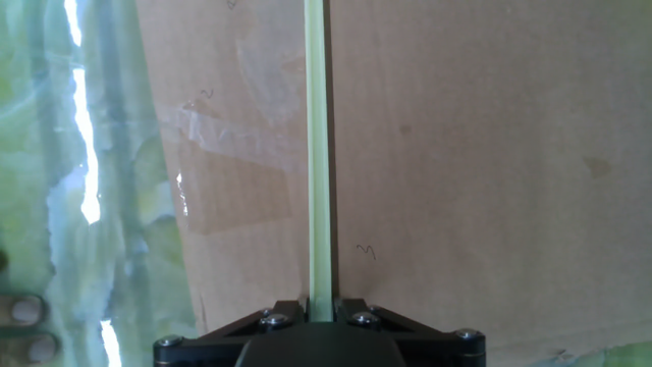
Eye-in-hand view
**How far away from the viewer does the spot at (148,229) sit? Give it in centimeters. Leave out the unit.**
26.4

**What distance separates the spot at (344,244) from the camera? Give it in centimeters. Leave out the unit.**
26.2

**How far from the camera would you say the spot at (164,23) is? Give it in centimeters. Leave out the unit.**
25.6

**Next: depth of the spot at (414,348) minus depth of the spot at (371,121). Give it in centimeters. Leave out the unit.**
-13.2

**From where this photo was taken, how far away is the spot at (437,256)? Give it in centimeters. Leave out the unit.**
26.3

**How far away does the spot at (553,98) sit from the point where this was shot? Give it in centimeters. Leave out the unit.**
25.9

